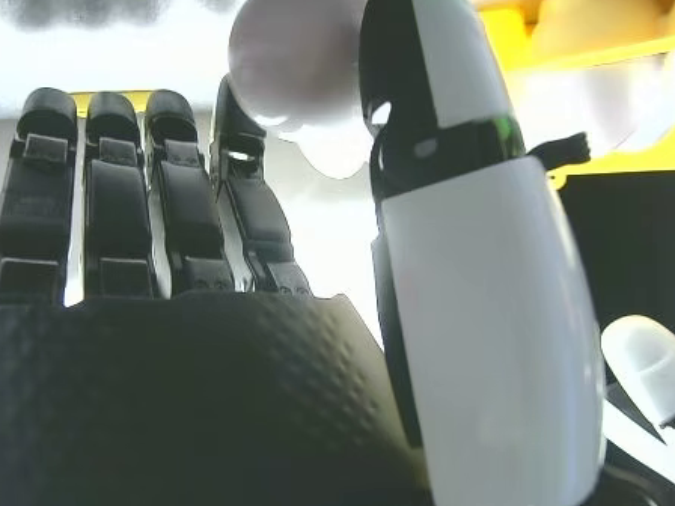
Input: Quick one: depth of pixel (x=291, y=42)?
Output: 4.1 in
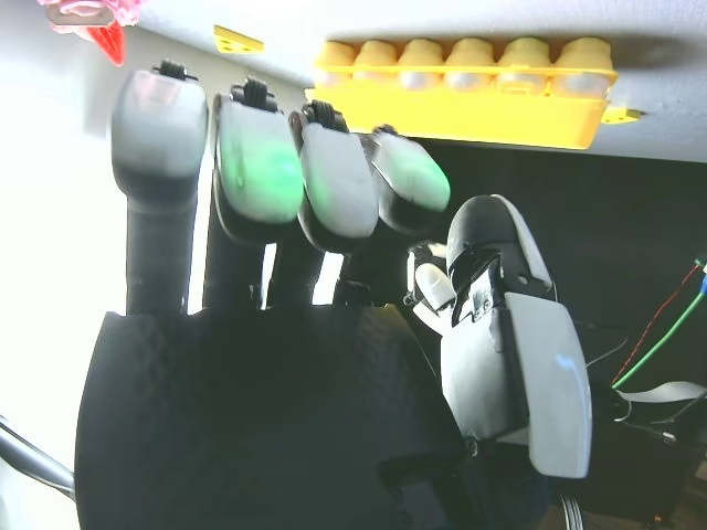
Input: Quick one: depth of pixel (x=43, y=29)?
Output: 11.8 in
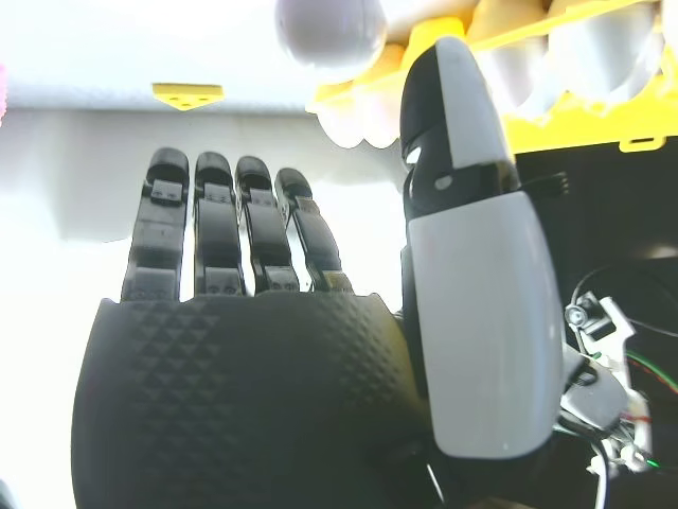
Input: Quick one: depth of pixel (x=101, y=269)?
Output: 13.1 in
